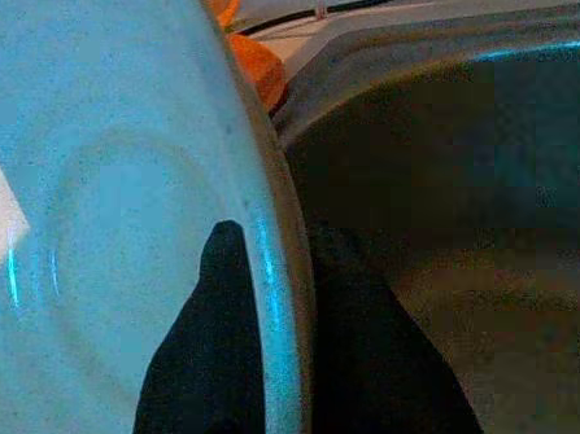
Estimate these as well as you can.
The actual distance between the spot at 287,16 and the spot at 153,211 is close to 35cm.
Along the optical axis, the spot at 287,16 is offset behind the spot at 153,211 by 31cm.
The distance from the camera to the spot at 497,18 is 32cm.
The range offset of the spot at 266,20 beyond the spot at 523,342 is 10cm.
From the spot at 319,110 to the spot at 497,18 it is 12cm.
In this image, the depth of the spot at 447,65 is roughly 31cm.
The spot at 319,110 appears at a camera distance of 31cm.
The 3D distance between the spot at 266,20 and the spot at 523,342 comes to 32cm.
